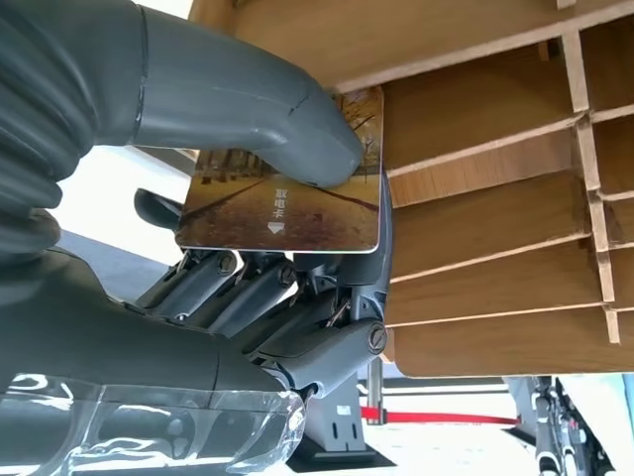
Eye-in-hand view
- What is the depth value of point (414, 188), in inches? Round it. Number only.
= 7
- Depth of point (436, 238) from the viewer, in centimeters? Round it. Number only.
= 17
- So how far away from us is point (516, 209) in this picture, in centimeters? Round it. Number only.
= 15
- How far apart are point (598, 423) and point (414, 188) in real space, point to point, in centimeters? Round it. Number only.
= 74
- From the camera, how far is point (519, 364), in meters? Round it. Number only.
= 0.18
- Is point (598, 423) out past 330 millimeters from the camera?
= Yes.
